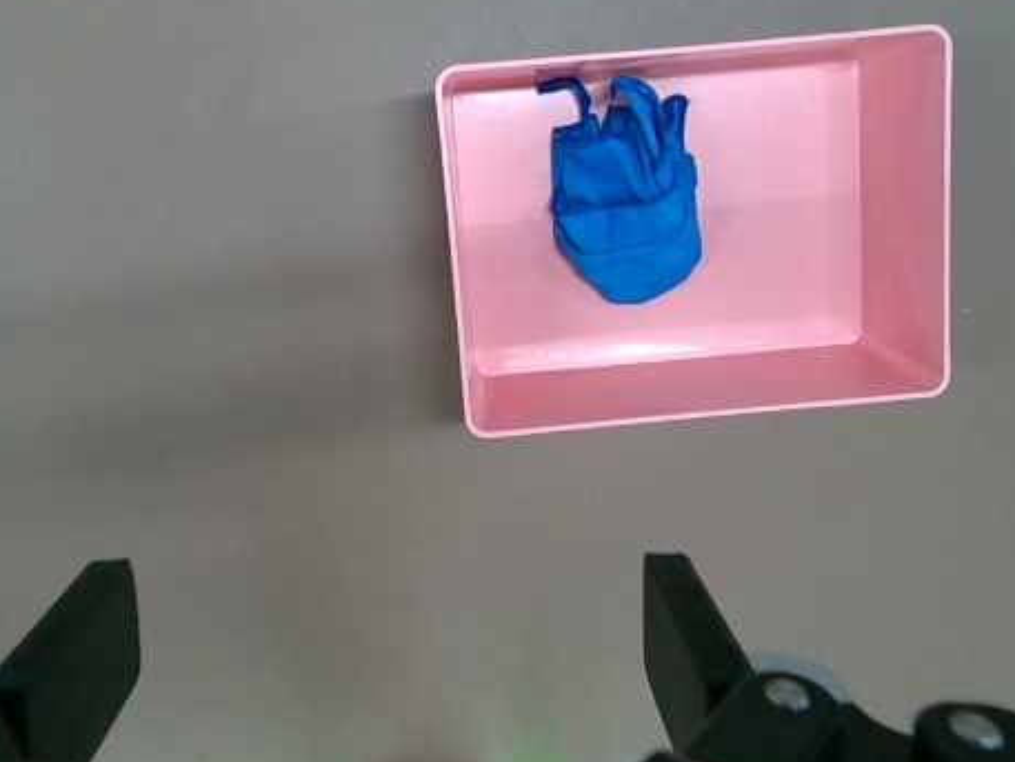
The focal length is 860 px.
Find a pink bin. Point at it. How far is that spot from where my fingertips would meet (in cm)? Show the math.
Where the fingertips would meet: pixel (390, 571), depth ~ 16.4 cm
Pink bin: pixel (813, 305), depth ~ 65.3 cm
Forward = object depth - fingertip depth = 65.3 - 16.4 = 48.9 cm
Right of the fingertips ~ 29.0 cm
Down from the fingertips ~ -2.4 cm
Distance = sqrt(forward**2 + right**2 + down**2) = sqrt(48.9**2 + 29.0**2 + (-2.4)**2) = 56.9 cm
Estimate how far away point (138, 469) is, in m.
0.67
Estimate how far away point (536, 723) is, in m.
0.71
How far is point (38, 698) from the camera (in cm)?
11.6
